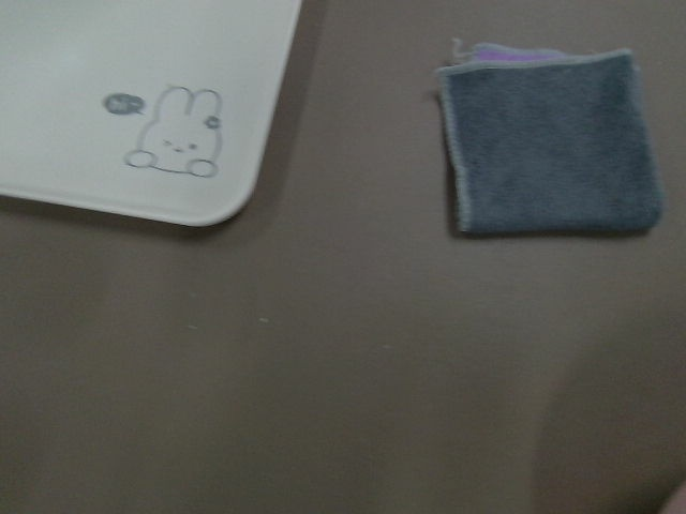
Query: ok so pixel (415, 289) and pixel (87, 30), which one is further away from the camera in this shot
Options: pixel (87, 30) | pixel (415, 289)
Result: pixel (87, 30)
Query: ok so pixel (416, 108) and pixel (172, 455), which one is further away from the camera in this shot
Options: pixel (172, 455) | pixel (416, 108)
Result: pixel (416, 108)
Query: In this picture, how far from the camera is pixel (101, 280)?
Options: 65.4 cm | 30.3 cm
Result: 30.3 cm
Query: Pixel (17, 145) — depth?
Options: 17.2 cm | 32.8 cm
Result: 32.8 cm
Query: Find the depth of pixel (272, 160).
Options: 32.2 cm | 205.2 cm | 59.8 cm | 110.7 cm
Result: 32.2 cm
